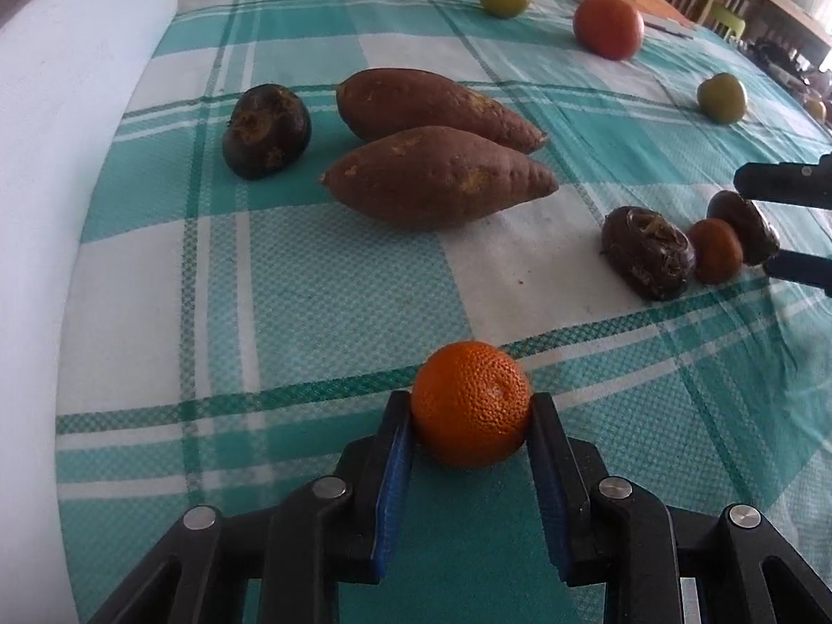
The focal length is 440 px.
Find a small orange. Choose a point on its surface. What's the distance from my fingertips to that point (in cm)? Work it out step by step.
Where the fingertips would meet: pixel (467, 406), depth ≈ 13.1 cm
Small orange: pixel (471, 393), depth ≈ 10.5 cm
Forward = object depth - fingertip depth = 10.5 - 13.1 = -2.6 cm
Right of the fingertips ≈ 0.1 cm
Down from the fingertips ≈ -1.0 cm
Total distance = sqrt(forward^2 + right^2 + down^2) = sqrt((-2.6)^2 + 0.1^2 + (-1.0)^2) = 2.8 cm
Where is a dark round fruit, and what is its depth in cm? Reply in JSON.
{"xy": [266, 137], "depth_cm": 15.7}
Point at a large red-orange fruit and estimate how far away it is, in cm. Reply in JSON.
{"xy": [608, 25], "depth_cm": 31.9}
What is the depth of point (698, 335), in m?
0.174
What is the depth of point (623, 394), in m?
0.148
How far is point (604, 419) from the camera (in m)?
0.140
